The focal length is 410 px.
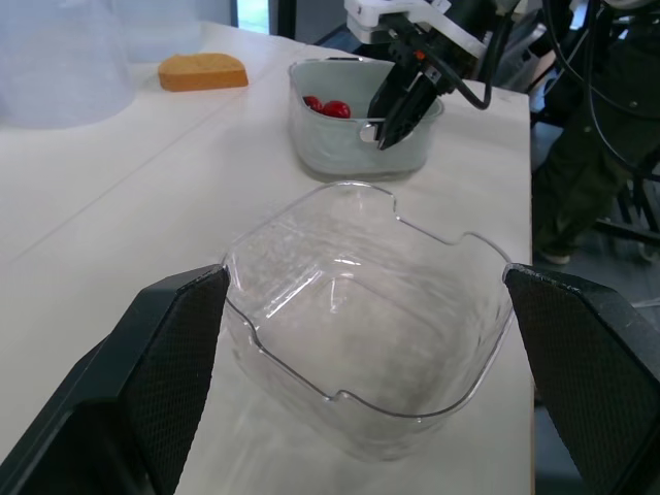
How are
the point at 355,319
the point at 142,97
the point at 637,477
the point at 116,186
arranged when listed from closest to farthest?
the point at 637,477
the point at 355,319
the point at 116,186
the point at 142,97

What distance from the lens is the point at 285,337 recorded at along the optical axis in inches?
11.06

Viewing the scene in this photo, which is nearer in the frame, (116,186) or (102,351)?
(102,351)

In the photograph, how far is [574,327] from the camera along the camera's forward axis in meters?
0.073

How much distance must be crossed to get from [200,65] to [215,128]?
0.439 feet

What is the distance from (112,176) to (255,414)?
11.27 inches

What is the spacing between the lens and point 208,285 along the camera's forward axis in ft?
0.280

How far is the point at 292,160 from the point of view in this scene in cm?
44.3

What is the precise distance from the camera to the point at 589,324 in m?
0.069

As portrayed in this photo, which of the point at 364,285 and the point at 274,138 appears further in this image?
the point at 274,138

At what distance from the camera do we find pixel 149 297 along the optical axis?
0.241ft

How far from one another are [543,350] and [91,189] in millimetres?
409

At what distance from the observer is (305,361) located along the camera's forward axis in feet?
0.884

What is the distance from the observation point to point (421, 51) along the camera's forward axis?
1.020ft

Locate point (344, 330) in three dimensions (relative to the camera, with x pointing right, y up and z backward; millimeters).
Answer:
(11, -60, -291)

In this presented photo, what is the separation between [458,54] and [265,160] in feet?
0.716

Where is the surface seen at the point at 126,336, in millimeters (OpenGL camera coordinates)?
(-32, -14, -63)

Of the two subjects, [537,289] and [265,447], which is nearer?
[537,289]

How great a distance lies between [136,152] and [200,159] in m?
0.070

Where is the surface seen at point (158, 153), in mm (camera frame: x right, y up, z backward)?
(-184, 100, -436)

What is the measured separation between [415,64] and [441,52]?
0.90 inches

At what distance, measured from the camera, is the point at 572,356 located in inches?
2.90

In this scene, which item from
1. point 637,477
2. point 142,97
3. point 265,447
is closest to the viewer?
point 637,477
